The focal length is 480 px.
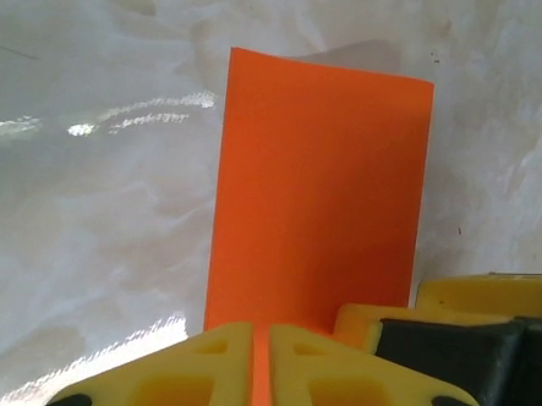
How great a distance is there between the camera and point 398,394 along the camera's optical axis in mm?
68

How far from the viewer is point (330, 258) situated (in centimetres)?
19.6

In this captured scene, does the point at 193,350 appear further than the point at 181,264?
No

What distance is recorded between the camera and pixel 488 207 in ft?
0.899

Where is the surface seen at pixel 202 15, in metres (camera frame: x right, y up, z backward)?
(-0.021, 0.057, -0.143)

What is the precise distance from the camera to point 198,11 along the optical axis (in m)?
0.142

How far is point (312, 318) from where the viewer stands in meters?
0.195

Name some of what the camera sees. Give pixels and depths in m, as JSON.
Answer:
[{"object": "paper", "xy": [322, 196], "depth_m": 0.188}]

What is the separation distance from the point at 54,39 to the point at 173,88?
0.116 ft

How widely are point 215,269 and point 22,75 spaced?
3.28 inches

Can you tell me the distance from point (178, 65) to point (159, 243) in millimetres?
54

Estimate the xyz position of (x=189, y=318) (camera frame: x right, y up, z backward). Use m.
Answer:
(-0.027, -0.037, -0.158)

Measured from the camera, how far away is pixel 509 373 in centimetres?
11.9

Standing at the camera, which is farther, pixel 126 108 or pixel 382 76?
pixel 382 76

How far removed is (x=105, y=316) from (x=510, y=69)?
0.247m

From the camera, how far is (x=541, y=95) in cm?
29.6

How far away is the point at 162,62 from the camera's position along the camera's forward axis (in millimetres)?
137

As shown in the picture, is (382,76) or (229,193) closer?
(229,193)
